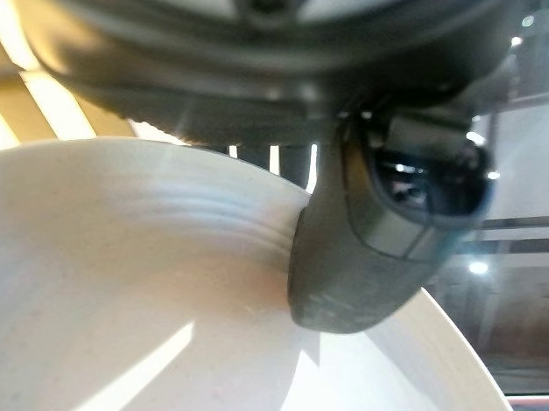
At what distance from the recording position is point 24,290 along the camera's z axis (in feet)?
0.290

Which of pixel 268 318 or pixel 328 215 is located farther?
pixel 268 318

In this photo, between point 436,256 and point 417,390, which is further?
point 417,390

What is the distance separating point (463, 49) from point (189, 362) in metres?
0.116

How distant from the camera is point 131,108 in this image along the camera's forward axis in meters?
0.074

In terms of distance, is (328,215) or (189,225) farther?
(189,225)

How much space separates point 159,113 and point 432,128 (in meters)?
0.068

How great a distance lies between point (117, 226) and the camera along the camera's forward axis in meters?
0.100

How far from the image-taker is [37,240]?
9.0cm

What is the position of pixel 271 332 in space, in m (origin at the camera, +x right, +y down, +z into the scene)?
(-0.001, 0.047, 0.097)

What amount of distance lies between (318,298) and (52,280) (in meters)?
0.089

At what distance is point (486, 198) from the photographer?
0.058 metres

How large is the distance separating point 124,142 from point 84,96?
0.021 m

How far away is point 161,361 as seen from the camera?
0.091 metres

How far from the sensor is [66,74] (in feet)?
0.221

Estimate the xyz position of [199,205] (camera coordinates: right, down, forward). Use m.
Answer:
(-0.029, 0.000, 0.103)

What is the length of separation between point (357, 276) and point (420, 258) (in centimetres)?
1.6

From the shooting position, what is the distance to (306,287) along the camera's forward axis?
8.1 centimetres

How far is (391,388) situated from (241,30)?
0.122 metres

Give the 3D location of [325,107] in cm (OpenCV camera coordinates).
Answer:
(1.2, -2.2, 6.0)

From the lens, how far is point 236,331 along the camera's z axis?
0.097 metres
